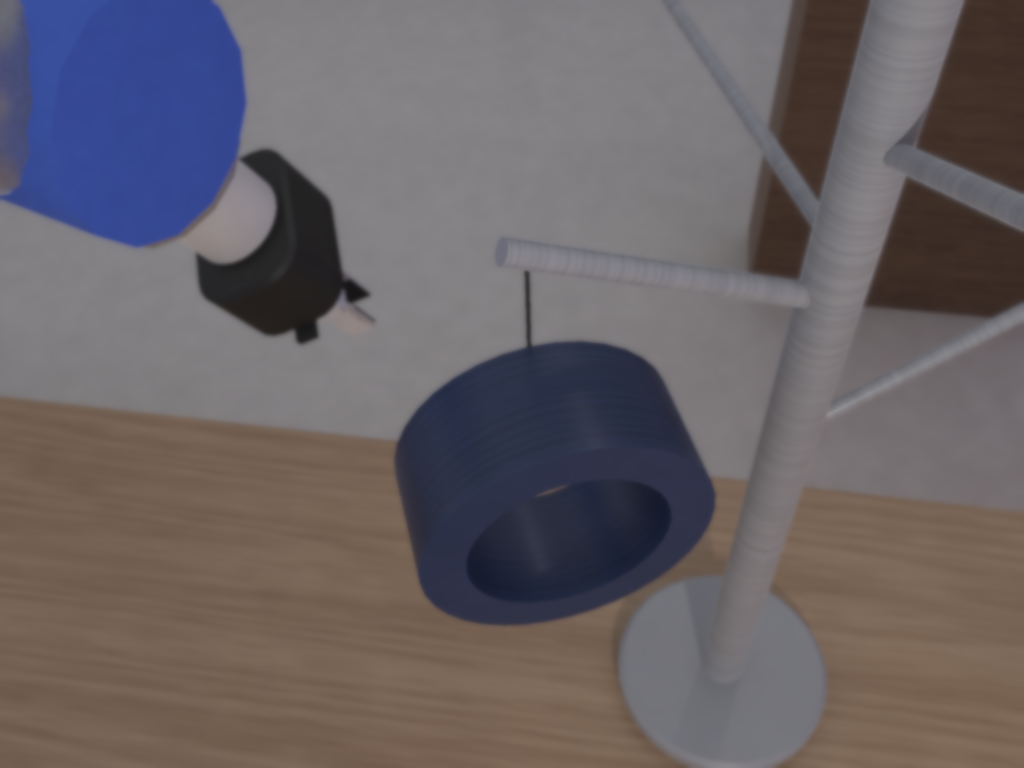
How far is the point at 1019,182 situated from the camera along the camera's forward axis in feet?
5.845

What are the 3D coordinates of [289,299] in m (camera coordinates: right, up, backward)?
(-0.113, 0.043, -0.512)

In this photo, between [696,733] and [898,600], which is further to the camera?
[898,600]

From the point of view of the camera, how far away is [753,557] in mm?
489

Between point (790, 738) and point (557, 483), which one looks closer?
point (557, 483)

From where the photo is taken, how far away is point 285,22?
9.382ft

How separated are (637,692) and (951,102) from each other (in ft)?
4.700

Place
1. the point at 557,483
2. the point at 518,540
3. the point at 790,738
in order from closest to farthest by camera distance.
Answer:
the point at 557,483, the point at 518,540, the point at 790,738

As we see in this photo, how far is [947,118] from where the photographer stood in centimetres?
171.0

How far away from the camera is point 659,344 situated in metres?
2.017

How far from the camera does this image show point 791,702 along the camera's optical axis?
23.19 inches

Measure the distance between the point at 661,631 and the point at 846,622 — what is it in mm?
120

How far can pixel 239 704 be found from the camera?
0.613m

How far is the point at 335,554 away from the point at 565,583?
1.058 ft

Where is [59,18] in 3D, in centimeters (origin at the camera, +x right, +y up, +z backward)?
(-15.7, 12.7, -35.0)

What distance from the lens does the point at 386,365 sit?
2004 millimetres

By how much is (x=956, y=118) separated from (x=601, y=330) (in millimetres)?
747

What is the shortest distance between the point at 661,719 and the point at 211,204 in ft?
1.239

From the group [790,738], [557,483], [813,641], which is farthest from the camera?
[813,641]

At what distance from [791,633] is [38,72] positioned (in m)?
0.502

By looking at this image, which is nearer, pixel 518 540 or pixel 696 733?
pixel 518 540

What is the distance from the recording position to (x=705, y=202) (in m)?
2.295

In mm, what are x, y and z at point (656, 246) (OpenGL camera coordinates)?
(316, 301, -2204)
